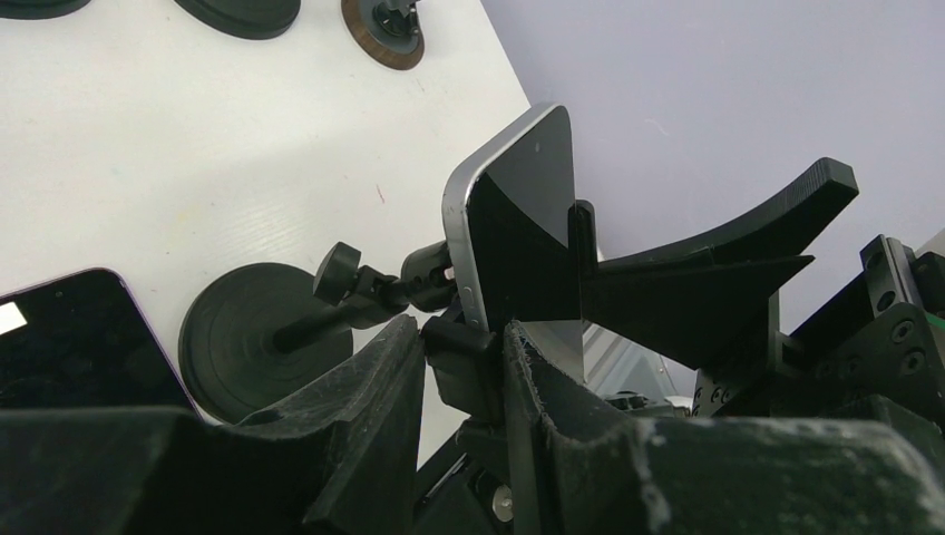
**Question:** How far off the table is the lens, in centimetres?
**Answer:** It's 33.6 cm up.

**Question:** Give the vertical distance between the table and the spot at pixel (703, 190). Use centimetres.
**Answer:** Its height is 14.1 cm.

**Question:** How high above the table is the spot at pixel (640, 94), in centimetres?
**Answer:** It's 11.9 cm up.

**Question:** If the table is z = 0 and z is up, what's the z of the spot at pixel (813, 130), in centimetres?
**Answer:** Its height is 26.8 cm.

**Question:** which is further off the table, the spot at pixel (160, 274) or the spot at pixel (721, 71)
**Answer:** The spot at pixel (721, 71) is higher.

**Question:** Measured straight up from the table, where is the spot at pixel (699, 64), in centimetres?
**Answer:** Its height is 19.2 cm.

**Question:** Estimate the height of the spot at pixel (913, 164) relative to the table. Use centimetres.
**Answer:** Its height is 33.3 cm.

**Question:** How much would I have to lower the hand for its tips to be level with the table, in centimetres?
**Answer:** I'd estimate 22.6 cm.

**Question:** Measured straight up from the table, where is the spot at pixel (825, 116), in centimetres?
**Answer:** It's 28.2 cm up.

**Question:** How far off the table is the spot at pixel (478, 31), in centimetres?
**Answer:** Its height is 0.0 cm.

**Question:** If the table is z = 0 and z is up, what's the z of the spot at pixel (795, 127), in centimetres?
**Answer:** Its height is 25.4 cm.

